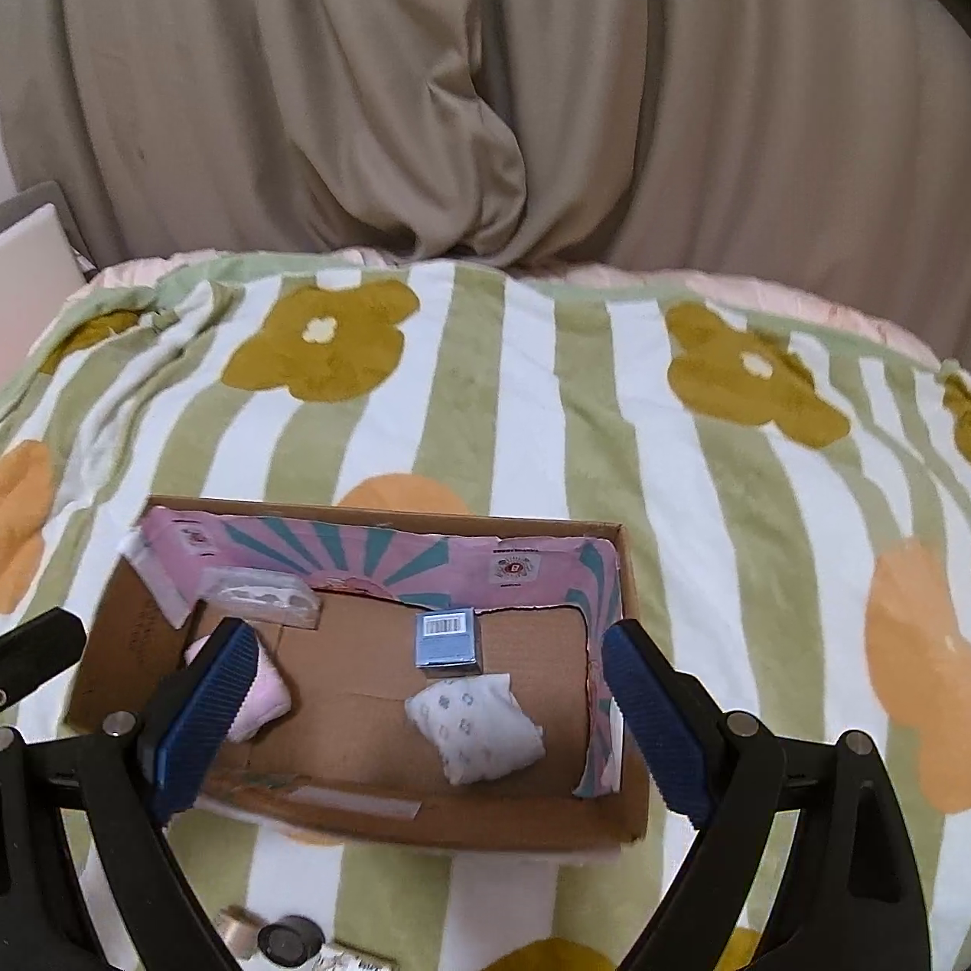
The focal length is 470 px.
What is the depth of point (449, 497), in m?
0.397
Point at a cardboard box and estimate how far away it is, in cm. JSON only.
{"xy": [347, 765], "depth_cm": 26.8}
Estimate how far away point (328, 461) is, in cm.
42.8
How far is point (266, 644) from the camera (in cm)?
32.3
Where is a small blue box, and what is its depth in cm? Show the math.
Pixel: (448, 644)
Endpoints: (415, 643), (478, 640)
Size in the image = √((478 - 415)² + (643 - 640)²) = 63 px
Physical size ≈ 4.0 cm
Distance = focal length × physical size / size in the image = 470 × 4.0 / 63 = 29.8 cm
